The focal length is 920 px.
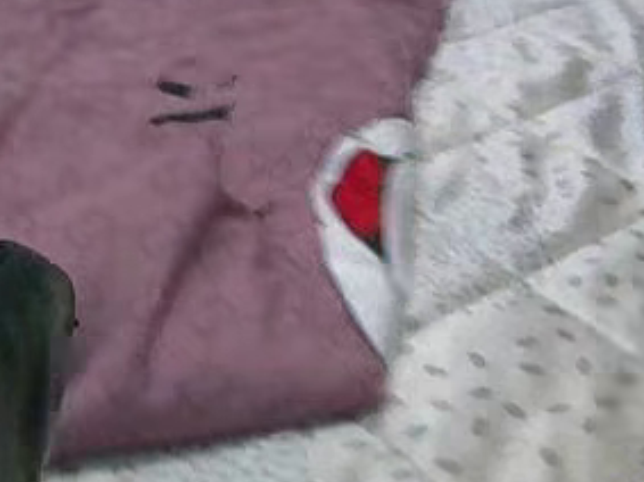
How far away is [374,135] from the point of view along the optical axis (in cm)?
41.4

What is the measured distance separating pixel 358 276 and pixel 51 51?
0.249m

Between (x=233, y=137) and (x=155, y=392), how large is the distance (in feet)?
0.487

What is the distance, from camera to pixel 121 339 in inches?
11.52

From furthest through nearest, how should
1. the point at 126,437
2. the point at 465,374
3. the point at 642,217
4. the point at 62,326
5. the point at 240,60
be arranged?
1. the point at 240,60
2. the point at 642,217
3. the point at 465,374
4. the point at 126,437
5. the point at 62,326

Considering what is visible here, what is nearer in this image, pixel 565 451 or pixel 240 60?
pixel 565 451

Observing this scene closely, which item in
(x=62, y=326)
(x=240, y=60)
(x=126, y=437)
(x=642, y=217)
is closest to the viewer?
(x=62, y=326)

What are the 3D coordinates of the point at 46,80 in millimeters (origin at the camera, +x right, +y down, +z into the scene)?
(-139, -81, 470)

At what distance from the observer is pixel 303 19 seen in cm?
51.2

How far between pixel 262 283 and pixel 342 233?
2.06 inches

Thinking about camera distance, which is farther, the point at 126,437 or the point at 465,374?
the point at 465,374

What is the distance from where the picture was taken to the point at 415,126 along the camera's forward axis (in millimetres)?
480

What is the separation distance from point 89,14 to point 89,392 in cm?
31.8

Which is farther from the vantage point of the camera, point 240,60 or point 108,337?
point 240,60

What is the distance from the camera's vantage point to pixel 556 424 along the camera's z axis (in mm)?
311

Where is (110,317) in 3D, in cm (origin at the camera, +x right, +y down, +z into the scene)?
(-6.7, 2.4, 29.4)

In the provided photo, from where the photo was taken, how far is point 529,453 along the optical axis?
299mm

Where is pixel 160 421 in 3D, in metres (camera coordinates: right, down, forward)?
(-0.051, 0.057, 0.291)

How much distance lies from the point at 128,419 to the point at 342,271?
0.101m

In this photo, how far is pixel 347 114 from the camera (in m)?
0.427

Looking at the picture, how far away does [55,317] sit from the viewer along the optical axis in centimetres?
9.6

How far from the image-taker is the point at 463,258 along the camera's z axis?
38.8 cm
